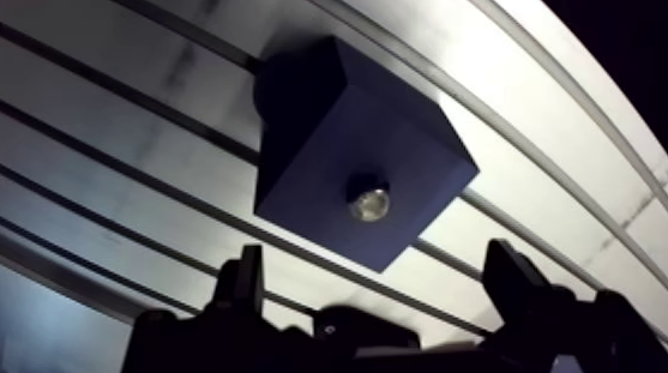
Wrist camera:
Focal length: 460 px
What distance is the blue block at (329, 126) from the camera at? Roughly 18.4 cm.
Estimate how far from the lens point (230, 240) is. Roughly 30.5 cm.
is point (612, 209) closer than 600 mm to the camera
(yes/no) Yes.
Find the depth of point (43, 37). Roughly 21.2 cm.
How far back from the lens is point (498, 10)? Roughly 23.4 cm.
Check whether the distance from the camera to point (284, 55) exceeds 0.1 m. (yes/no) Yes.
